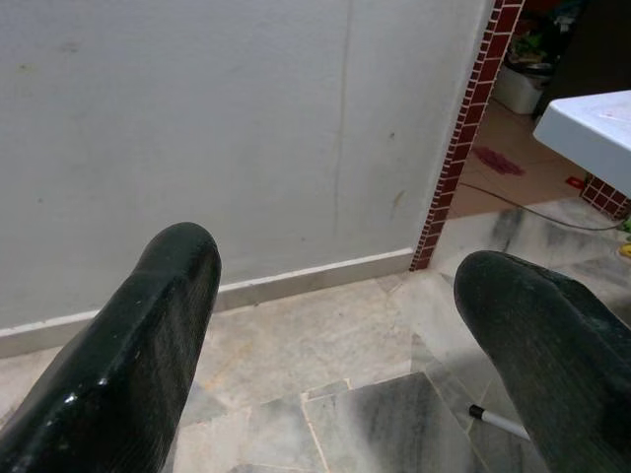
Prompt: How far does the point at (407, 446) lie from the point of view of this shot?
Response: Approx. 877 mm

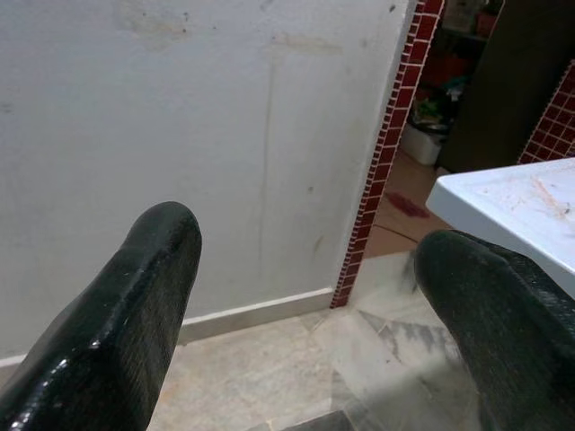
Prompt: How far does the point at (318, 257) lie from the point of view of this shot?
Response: Approx. 1095 mm

